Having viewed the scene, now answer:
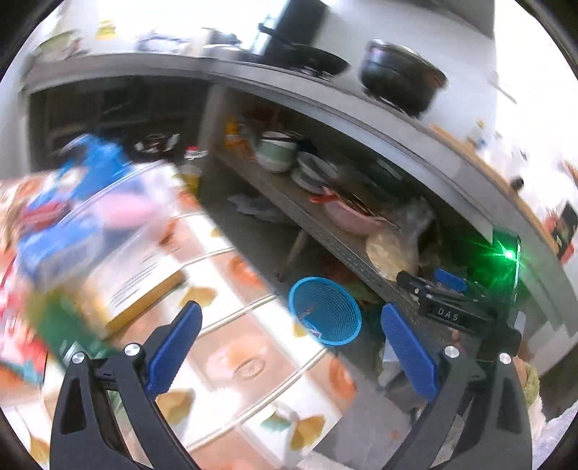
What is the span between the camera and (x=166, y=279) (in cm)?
21.9

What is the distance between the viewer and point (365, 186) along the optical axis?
813 mm

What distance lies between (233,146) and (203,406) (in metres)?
1.008

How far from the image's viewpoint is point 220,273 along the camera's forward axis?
0.950 feet

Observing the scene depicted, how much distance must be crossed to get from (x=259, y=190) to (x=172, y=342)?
0.820 metres

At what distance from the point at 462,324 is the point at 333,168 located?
85.8cm

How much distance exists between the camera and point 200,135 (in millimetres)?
978

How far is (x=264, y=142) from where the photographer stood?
841 millimetres

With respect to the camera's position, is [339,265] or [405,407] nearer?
[405,407]

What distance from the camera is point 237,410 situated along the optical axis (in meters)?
0.164

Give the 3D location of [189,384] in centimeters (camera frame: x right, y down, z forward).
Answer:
(-9.7, 13.8, 16.8)

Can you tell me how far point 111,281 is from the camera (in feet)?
0.590

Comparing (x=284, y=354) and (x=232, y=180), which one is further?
(x=232, y=180)

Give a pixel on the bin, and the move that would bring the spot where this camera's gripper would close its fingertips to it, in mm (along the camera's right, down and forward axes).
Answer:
[324,311], offset (135, 224, 668)

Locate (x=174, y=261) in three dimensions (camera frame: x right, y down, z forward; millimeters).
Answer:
(-136, 22, 239)

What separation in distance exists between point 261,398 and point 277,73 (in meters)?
0.773

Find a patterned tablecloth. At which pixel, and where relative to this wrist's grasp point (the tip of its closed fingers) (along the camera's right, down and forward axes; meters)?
(249, 364), offset (-0.041, 0.095, 0.078)

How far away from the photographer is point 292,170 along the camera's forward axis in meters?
0.917

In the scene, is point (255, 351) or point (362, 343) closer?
point (255, 351)
